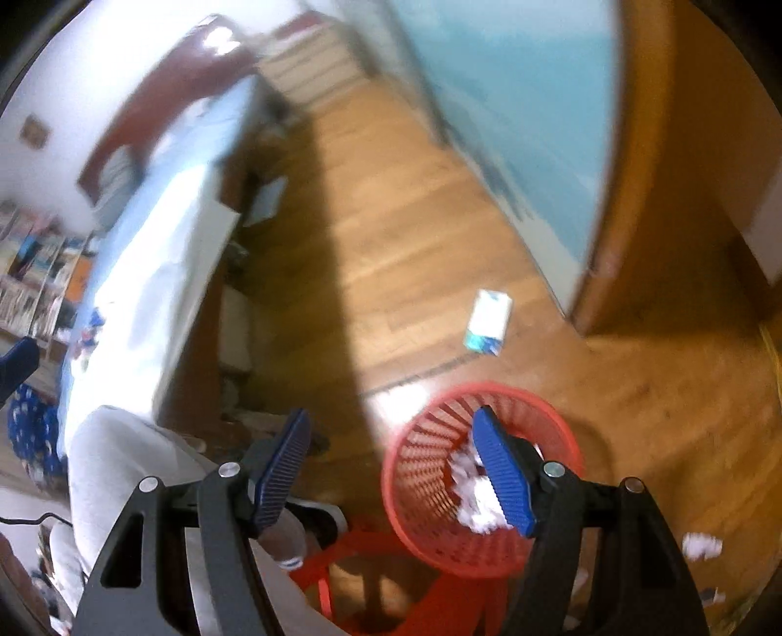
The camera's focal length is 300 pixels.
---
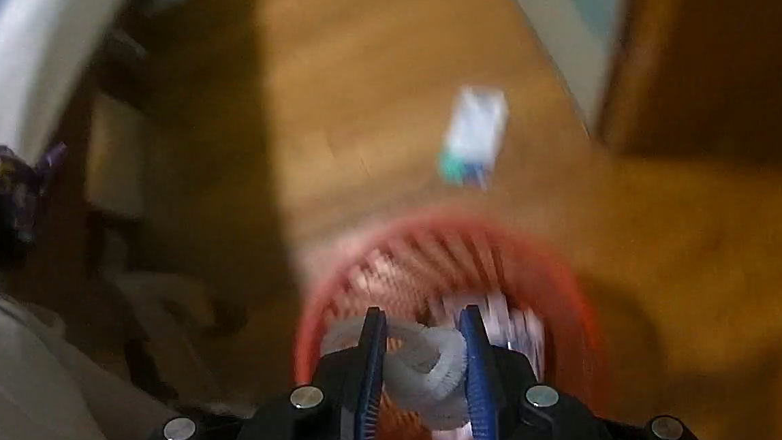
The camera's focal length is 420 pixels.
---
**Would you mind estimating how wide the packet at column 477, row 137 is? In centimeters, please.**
9.2 centimetres

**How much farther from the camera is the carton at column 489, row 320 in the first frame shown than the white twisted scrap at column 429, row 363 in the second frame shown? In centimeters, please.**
57.3 centimetres

